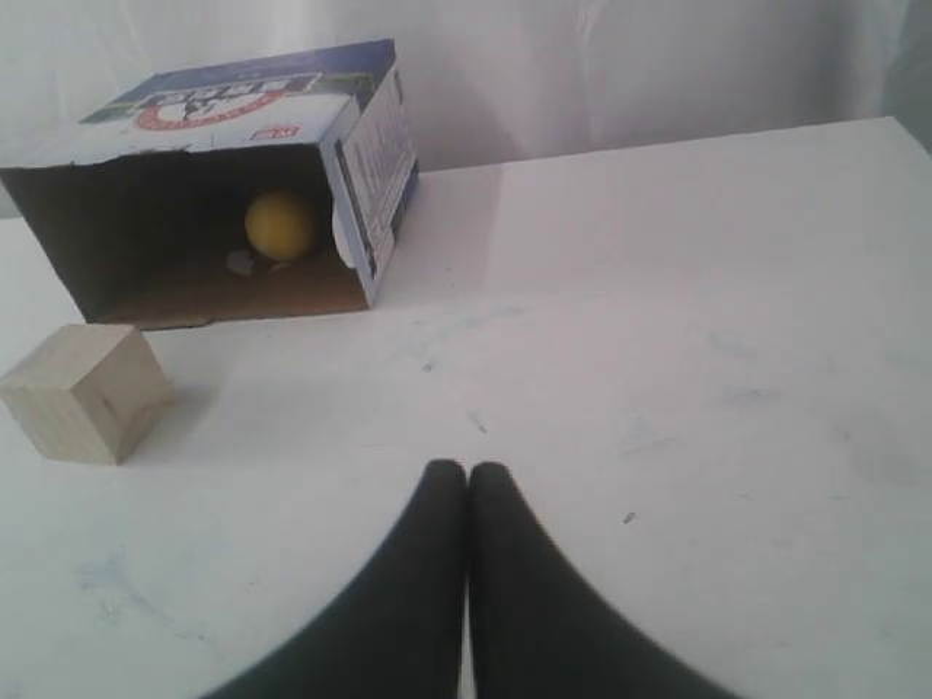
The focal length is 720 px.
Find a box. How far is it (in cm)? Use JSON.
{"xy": [232, 101], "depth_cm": 56.0}
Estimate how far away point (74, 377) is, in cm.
41.9
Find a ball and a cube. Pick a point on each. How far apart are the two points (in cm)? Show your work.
Ball: at (280, 224), depth ≈ 60.1 cm
Cube: at (85, 391), depth ≈ 41.9 cm
Offset in the image plane ≈ 13.7 cm
Depth offset = 60.1 − 41.9 = 18.2 cm
Total distance = √(offset in the image plane² + depth offset²) = √(13.7² + 18.2²) = 22.8 cm
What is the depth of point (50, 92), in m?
0.781
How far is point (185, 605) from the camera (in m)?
0.357
